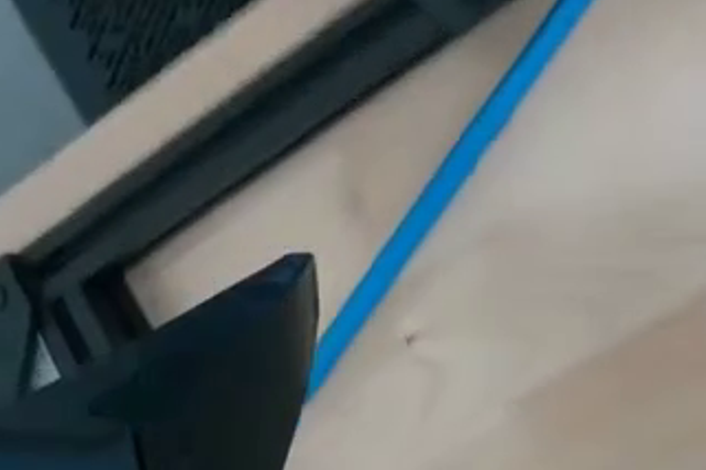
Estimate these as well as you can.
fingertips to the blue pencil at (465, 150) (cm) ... 9.3
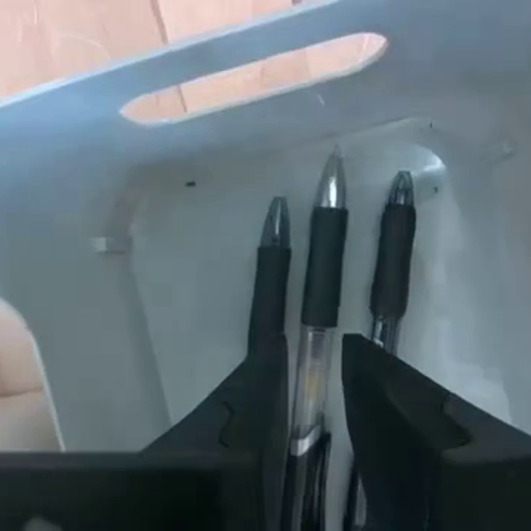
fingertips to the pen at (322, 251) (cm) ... 5.3
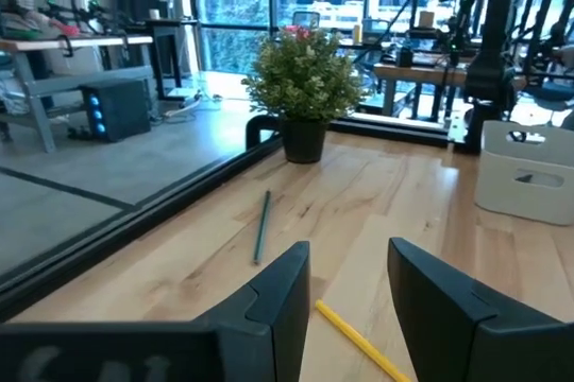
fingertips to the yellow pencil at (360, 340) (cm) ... 19.4
